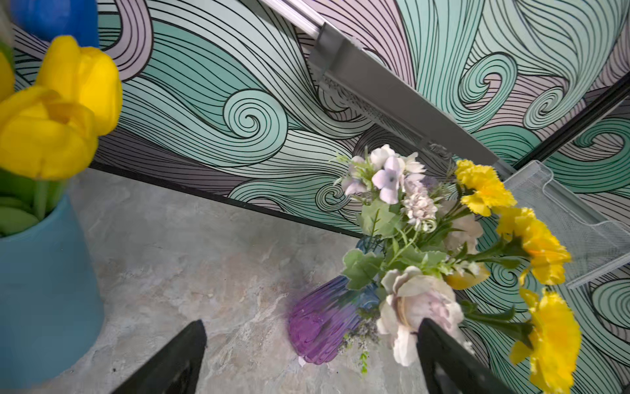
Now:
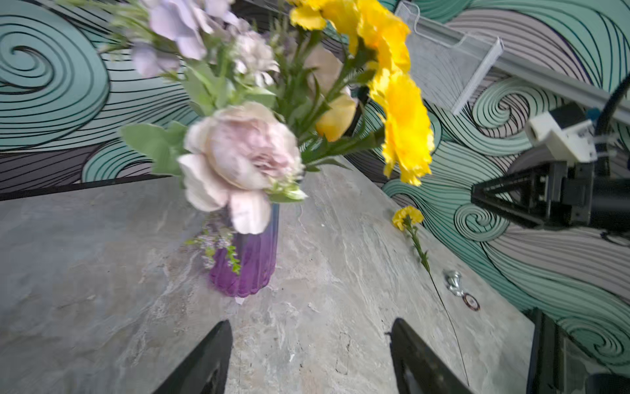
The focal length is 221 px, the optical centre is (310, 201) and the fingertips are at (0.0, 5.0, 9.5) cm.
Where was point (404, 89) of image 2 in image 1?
[560, 315]
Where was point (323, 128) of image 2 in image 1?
[455, 280]
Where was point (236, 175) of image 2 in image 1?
[415, 325]
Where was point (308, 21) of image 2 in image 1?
[475, 205]
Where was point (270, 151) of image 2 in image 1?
[444, 321]
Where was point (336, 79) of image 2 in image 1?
[477, 245]
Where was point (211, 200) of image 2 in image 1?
[389, 328]
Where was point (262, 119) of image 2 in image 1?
[447, 297]
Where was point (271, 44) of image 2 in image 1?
[435, 202]
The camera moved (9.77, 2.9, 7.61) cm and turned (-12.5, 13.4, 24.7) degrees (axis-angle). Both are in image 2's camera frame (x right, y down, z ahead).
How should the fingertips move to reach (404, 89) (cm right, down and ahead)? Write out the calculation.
Match in image 1: (560, 315)
Lens distortion: small, but non-square pixels can throw off triangulation
Depth: about 14.2 cm
Right of the camera: about 6.1 cm
Down from the camera: about -6.7 cm
From the fingertips = (right, down, depth) - fingertips = (6.1, -6.7, 14.2) - (0.0, 5.0, 9.5) = (6.1, -11.7, 4.7) cm
Between the fingers? no
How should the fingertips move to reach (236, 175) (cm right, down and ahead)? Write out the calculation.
Match in image 1: (415, 325)
Lens distortion: small
Corrected for the turn = (415, 325) rotated by (12.5, -13.4, -24.7) degrees = (379, 226)
Shift in x = 379 - 236 = 143 px
Pixels from centre = 379 - 310 = 69 px
Depth = (focal length * move right - pixels from centre * move ahead) / shift = (221 * 9.77 - 69 * 7.61) / 143 = (2159.17 - 525.09) / 143 = 1634.08 / 143 = 11.4 cm
Right of the camera: about -3.9 cm
Down from the camera: about -1.2 cm
From the fingertips = (right, down, depth) - fingertips = (-3.9, -1.2, 11.4) - (0.0, 5.0, 9.5) = (-3.9, -6.2, 1.9) cm
Between the fingers? no
